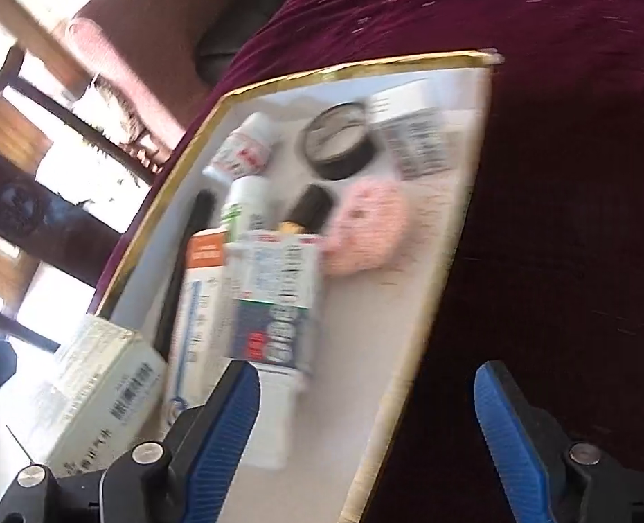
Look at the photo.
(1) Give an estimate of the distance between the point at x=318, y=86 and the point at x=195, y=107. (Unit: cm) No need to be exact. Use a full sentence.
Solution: Going straight from the point at x=318, y=86 to the point at x=195, y=107 covers 119 cm.
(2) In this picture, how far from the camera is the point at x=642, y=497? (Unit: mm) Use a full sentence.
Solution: Along the camera's viewing axis, the point at x=642, y=497 is 55 mm out.
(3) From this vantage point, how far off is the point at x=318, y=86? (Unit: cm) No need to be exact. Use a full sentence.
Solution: The distance between the lens and the point at x=318, y=86 is 30 cm.
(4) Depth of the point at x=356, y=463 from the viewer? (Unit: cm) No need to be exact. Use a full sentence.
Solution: The z-distance from the camera to the point at x=356, y=463 is 18 cm.
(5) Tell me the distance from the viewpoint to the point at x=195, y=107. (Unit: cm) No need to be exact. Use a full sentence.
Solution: From the viewpoint of this photo, the point at x=195, y=107 is 134 cm away.
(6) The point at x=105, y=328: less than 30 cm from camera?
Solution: Yes
